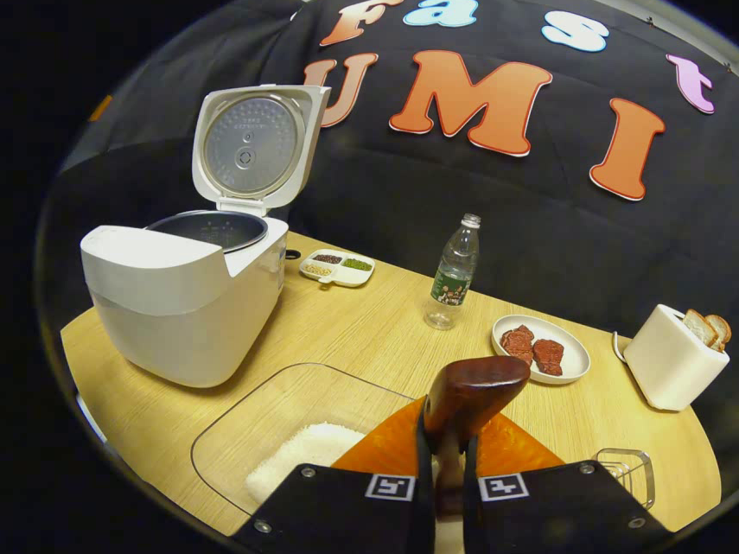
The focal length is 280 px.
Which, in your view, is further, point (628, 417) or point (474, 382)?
point (628, 417)

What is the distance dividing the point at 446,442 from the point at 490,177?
633mm

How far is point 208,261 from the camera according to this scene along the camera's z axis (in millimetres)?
212

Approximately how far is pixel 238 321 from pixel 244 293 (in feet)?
0.118

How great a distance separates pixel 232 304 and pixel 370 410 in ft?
0.670

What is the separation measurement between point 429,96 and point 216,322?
2.250 feet

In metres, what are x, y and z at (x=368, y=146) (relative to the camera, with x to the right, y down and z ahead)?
(-0.023, -0.390, 0.664)

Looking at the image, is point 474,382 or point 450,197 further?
point 450,197

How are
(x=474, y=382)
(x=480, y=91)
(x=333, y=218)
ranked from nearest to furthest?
(x=474, y=382), (x=480, y=91), (x=333, y=218)

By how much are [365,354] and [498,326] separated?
0.263 meters

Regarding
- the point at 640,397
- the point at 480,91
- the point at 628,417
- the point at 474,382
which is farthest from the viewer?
the point at 480,91

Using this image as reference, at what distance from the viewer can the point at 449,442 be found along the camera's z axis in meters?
0.089

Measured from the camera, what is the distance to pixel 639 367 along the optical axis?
12.33 inches

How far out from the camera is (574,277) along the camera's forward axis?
54.5 cm

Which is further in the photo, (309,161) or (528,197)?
(528,197)

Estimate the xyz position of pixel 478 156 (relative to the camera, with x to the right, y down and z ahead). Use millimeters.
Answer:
(237, -327, 554)

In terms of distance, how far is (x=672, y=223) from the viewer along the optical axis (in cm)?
35.5

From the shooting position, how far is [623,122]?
0.340m

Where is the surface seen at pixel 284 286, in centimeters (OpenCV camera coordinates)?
(-18.1, 2.2, 56.6)

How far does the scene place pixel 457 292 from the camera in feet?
1.461

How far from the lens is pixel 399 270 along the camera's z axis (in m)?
0.733

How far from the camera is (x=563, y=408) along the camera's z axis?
0.935ft
